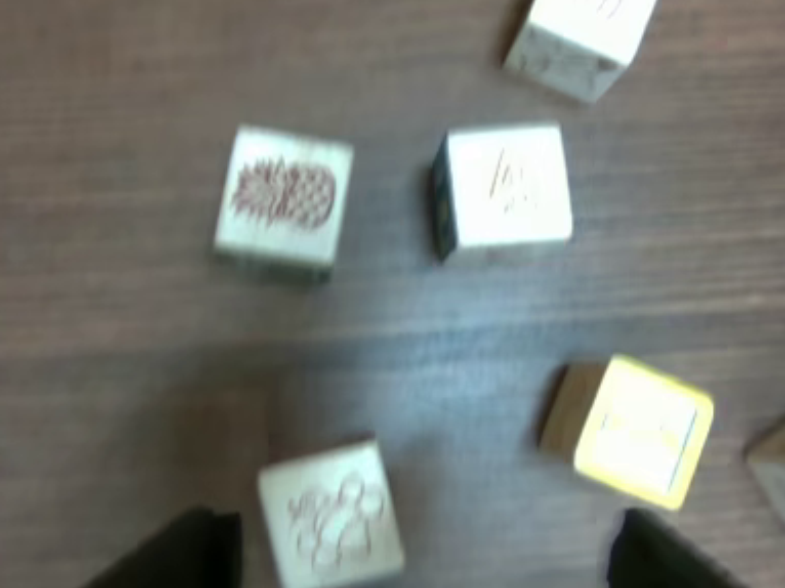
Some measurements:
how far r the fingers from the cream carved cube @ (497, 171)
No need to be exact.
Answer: Around 0.10m
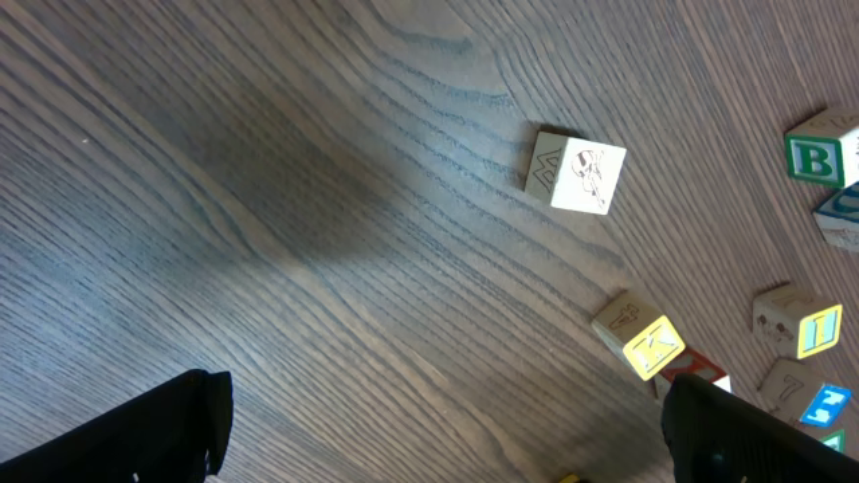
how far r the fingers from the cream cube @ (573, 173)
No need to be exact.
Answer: Around 0.13m
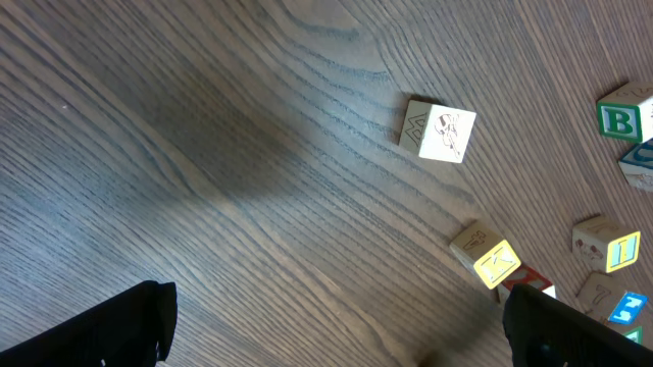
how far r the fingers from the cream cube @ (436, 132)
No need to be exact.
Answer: Around 0.13m
